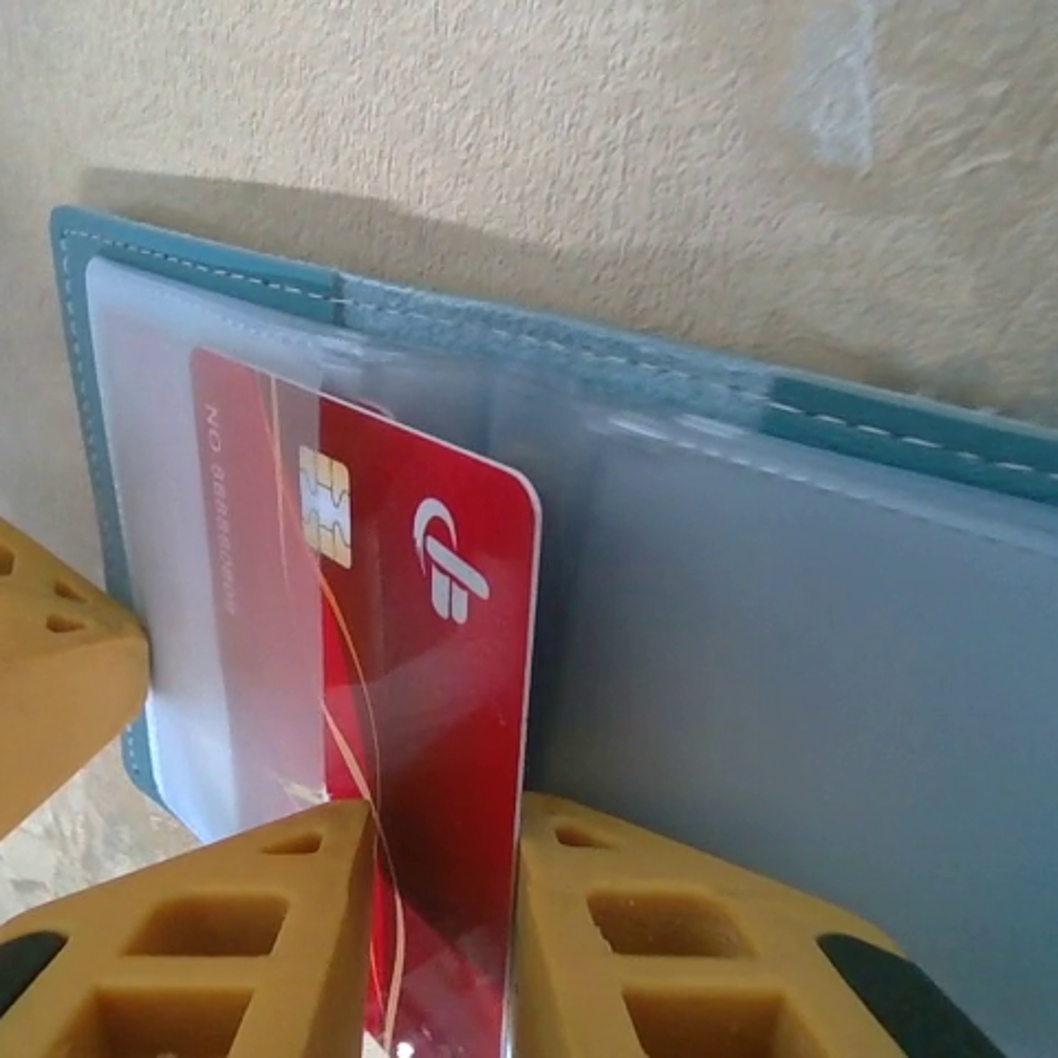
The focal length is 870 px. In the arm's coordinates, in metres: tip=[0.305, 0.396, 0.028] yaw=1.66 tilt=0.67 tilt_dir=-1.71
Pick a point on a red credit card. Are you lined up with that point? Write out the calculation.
Red credit card: pixel (422, 638)
Going straight down, the gripper lands at: (442, 836)
Gap right in the picture ≈ 0.000 m
Gap up in the picture ≈ 0.025 m
Picture right, in the arm's axes = (cos(yaw), sin(yaw)) = (cos(1.66), sin(1.66)) = (-0.089, 0.996)
Picture up, in the arm's axes = (-sin(yaw), cos(yaw)) = (-0.996, -0.089)
Move = gap right · picture right + gap up · picture up = 0.000 · (-0.089, 0.996) + 0.025 · (-0.996, -0.089) = (-0.025, -0.002) m
New position = tip + move = (0.305, 0.396) + (-0.025, -0.002) = (0.280, 0.394) m
Length of the move = √((-0.025)² + (-0.002)²) = 0.025 m
Lined up (within 0.02 m)? 0.025 ≥ 0.02, so no
